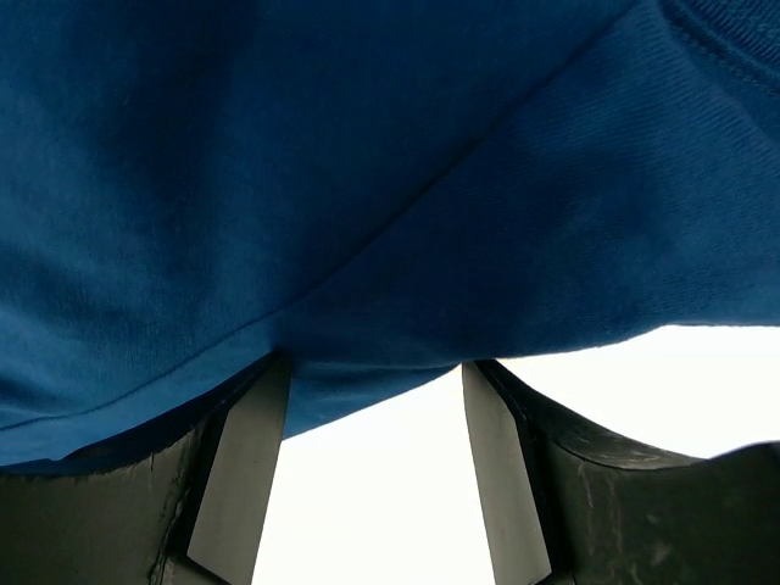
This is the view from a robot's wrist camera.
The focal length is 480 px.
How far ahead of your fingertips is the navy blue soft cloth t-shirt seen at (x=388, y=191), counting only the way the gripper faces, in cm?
About 0.6 cm
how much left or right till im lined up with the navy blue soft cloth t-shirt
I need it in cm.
Right: 0.4 cm
